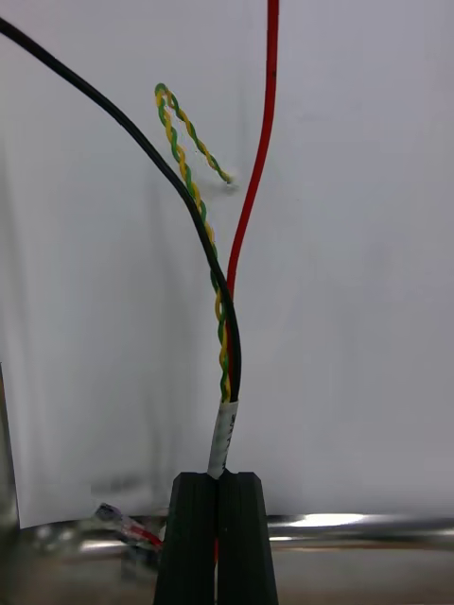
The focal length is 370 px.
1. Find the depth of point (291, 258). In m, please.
~0.135 m.
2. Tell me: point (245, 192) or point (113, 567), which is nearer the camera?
Point (245, 192).
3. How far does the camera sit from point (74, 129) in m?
~0.124 m.
